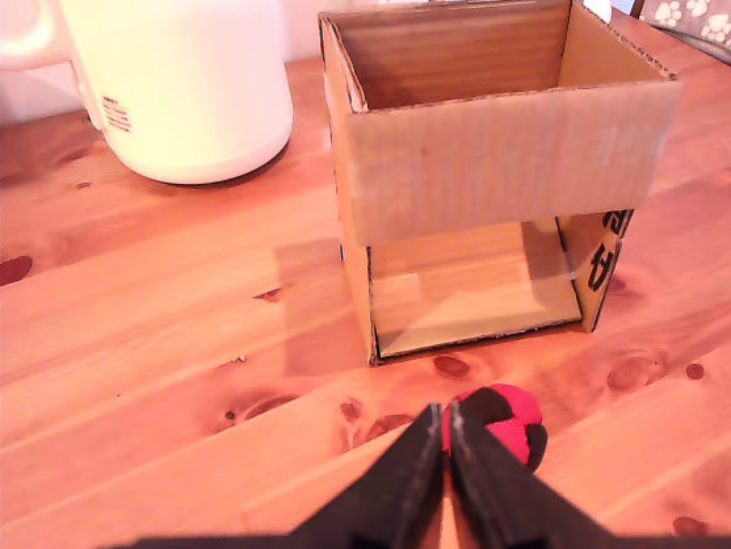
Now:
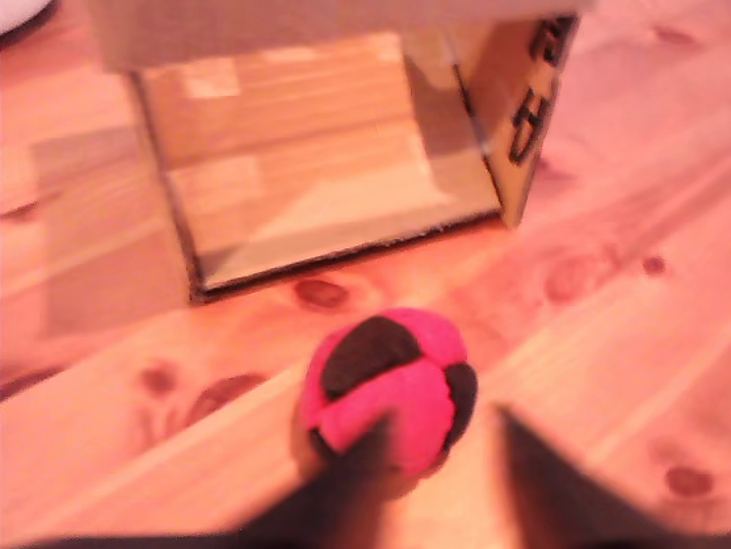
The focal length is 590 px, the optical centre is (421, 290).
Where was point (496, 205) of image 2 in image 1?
[577, 315]
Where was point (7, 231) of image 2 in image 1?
[262, 306]
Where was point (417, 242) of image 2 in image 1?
[519, 336]
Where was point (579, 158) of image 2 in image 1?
[649, 281]
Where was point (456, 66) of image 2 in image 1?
[556, 217]
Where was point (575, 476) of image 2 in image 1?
on the gripper
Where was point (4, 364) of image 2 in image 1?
[264, 390]
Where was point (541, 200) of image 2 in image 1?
[614, 312]
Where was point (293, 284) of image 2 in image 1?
[433, 358]
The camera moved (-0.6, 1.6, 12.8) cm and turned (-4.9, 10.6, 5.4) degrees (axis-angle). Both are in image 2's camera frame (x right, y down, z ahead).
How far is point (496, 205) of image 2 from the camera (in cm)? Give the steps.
Same point in image 1: (577, 315)
Lens distortion: small
Without the rotation = (577, 315) rotated by (4.9, -10.6, -5.4) degrees = (464, 255)
Disparity in y = 255 - 205 = 50 px
Pixels from centre = 255 - 290 = -35 px
Depth = (focal length * move down - pixels from centre * move ahead) / disparity = (590 * 1.6 - (-35) * 12.8) / 50 = (944 - (-448)) / 50 = 1392 / 50 = 27.8 cm
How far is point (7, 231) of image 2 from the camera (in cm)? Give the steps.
Same point in image 1: (262, 306)
Lens distortion: small
Without the rotation = (262, 306) rotated by (4.9, -10.6, -5.4) degrees = (137, 276)
Disparity in x = 137 - 7 = 130 px
Pixels from centre = 137 - 421 = -284 px
Depth = (focal length * move right - pixels from centre * move ahead) / disparity = (590 * (-0.6) - (-284) * 12.8) / 130 = (-354 - (-3635.2)) / 130 = 3281.2 / 130 = 25.2 cm
